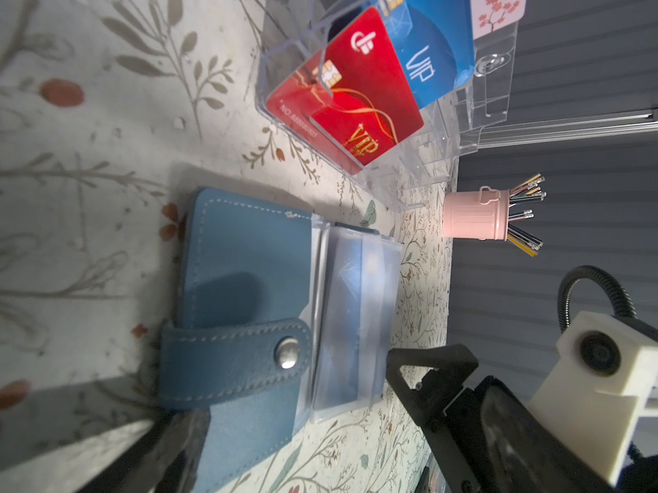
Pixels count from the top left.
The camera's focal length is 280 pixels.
in the picture how much farther away pixel [655, 157] is than pixel [22, 264]
Use cm. Round it. Answer in JSON. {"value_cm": 51}
Estimate the camera's range to pixel [499, 244]. Use cm. Round it. Answer in JSON. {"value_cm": 71}
In three-dimensional space, how far apart are pixel [655, 157] and pixel [128, 353]? Use cm. Round it. Answer in JSON. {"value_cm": 95}
